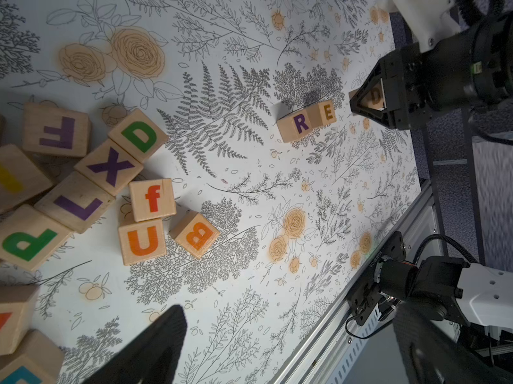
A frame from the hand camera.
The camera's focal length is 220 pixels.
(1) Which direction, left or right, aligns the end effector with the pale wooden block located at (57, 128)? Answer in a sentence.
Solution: In the photo, the pale wooden block located at (57, 128) is found to the left of the gripper.
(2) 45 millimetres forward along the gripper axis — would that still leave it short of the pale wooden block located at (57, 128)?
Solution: Yep
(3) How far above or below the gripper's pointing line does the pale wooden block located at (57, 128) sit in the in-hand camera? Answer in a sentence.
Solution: Relative to where the jaws point in the wrist view, the pale wooden block located at (57, 128) is 58 millimetres up.
